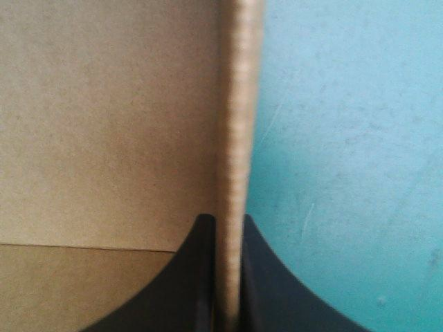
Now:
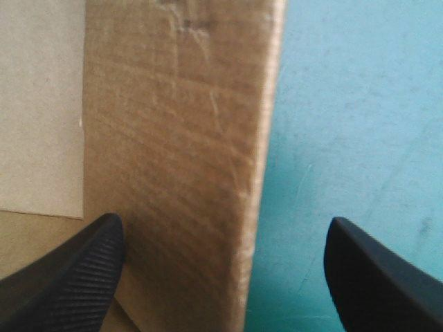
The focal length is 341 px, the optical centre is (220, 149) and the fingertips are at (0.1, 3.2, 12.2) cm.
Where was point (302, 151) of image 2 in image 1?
[304, 190]
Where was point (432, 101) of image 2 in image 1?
[436, 130]
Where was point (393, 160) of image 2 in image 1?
[398, 194]
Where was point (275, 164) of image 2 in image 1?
[276, 204]
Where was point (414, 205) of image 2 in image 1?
[423, 237]
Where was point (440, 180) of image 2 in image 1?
out of view
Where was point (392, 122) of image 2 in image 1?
[395, 155]
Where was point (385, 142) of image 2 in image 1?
[389, 175]
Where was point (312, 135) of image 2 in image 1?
[313, 173]
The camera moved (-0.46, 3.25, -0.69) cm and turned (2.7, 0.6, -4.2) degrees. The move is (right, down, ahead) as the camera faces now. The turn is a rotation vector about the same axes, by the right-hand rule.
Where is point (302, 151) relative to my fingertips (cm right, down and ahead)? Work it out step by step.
Same point in image 1: (304, 190)
Lens distortion: small
Without the rotation = (304, 190) rotated by (-2.7, -0.6, 4.2) degrees = (297, 212)
Shift in y = 212 − 151 = 61 px
Pixels from centre = 212 − 149 = 63 px
Depth = (focal length × move down − pixels from centre × move ahead) ÷ shift = (341 × 3.25 − 63 × (-0.69)) ÷ 61 = (1108.25 − (-43.47)) ÷ 61 = 1151.72 ÷ 61 = 18.9 cm
Right of the camera = (x − centre x) × depth ÷ focal length = (302 − 220) × 18.9 ÷ 341 = 4.5 cm
Down from the camera = (y − centre y) × depth ÷ focal length = (151 − 149) × 18.9 ÷ 341 = 0.1 cm
Offset = (right, down, depth) − fingertips = (4.5, 0.1, 18.9) − (0.1, 3.2, 12.2) = (4.4, -3.1, 6.7) cm
Between the fingers? no
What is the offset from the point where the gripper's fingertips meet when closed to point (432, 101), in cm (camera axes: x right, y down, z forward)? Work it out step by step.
Same point in image 1: (436, 130)
Lens distortion: small
Without the rotation = (436, 130) rotated by (-2.7, -0.6, 4.2) degrees = (431, 162)
Shift in y = 162 − 101 = 61 px
Pixels from centre = 162 − 149 = 13 px
Depth = (focal length × move down − pixels from centre × move ahead) ÷ shift = (341 × 3.25 − 13 × (-0.69)) ÷ 61 = (1108.25 − (-8.97)) ÷ 61 = 1117.22 ÷ 61 = 18.3 cm
Right of the camera = (x − centre x) × depth ÷ focal length = (432 − 220) × 18.3 ÷ 341 = 11.4 cm
Down from the camera = (y − centre y) × depth ÷ focal length = (101 − 149) × 18.3 ÷ 341 = -2.6 cm
Offset = (right, down, depth) − fingertips = (11.4, -2.6, 18.3) − (0.1, 3.2, 12.2) = (11.3, -5.8, 6.1) cm
Between the fingers? no
